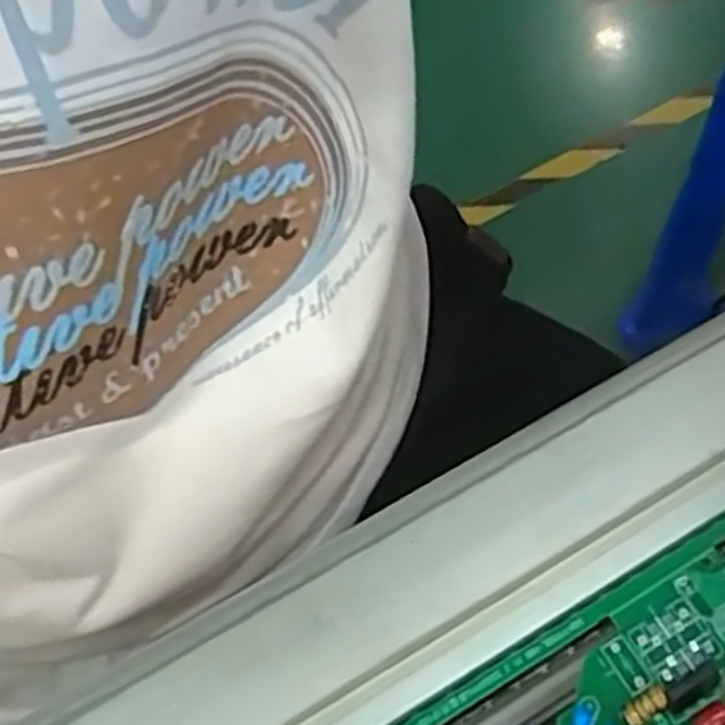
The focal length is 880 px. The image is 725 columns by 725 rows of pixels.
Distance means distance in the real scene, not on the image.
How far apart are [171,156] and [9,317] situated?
0.178ft

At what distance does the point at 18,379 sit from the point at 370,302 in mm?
95

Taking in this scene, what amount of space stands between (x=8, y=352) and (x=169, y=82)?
0.252 ft

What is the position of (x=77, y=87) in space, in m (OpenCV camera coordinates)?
(-0.057, -0.056, 0.189)

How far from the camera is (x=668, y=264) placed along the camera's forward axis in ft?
2.881

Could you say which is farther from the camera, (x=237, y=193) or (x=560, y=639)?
(x=237, y=193)

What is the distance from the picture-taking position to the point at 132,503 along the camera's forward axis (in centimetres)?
28.5

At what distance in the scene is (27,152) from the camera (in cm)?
19.7

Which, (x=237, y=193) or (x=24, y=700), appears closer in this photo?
(x=237, y=193)

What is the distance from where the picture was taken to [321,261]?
25.8 centimetres

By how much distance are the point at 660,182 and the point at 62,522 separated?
1.392m

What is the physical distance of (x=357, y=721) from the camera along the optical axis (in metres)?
0.220

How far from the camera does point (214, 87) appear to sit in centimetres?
21.4

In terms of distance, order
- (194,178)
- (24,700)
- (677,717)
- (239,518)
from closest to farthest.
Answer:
(677,717), (194,178), (239,518), (24,700)

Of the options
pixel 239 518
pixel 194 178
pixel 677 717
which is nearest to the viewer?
pixel 677 717

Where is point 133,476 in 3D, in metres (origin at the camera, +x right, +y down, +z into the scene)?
(-0.069, 0.035, 0.281)

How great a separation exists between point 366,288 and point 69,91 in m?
0.098

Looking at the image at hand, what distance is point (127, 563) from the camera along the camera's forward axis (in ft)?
0.964

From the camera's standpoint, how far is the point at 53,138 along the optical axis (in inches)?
7.65

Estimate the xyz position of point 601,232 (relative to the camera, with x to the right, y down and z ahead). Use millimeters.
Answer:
(436, -236, 1561)

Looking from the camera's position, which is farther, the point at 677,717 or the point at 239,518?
the point at 239,518

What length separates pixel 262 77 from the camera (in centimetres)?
22.8

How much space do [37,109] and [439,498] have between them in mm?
132
